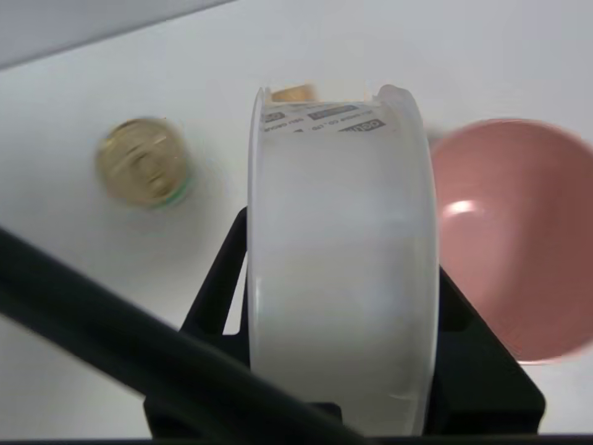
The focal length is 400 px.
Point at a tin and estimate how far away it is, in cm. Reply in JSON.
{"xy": [144, 161], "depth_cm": 29.5}
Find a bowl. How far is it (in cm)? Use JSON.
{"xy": [538, 241], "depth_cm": 29.1}
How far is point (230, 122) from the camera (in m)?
0.33
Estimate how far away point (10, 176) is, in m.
0.34
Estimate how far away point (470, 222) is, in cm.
30.9
